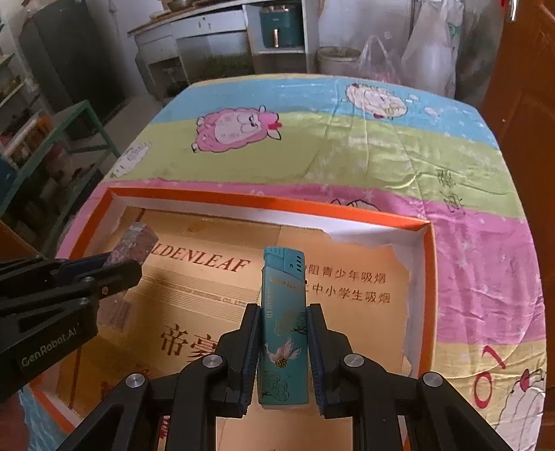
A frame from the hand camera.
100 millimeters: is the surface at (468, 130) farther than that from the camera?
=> Yes.
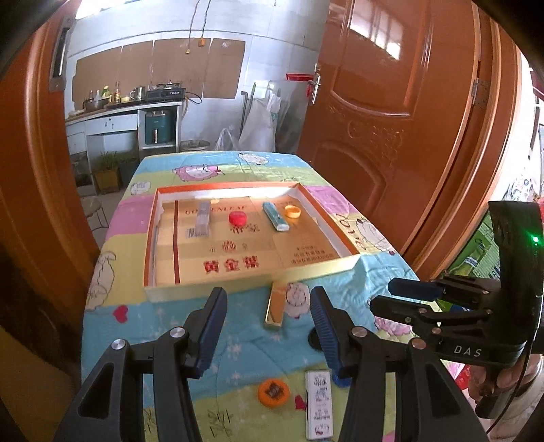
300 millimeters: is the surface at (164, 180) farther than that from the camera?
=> Yes.
